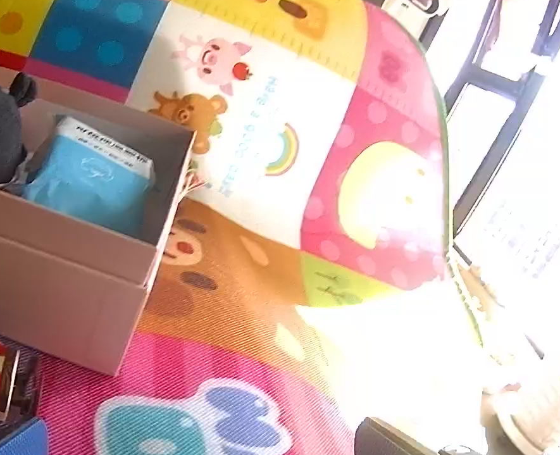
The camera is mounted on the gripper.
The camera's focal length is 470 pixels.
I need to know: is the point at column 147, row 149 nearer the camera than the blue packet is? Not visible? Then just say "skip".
no

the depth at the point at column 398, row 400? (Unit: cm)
It's 36.2 cm away.

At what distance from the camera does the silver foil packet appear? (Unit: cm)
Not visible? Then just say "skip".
skip

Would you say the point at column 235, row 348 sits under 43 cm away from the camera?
yes

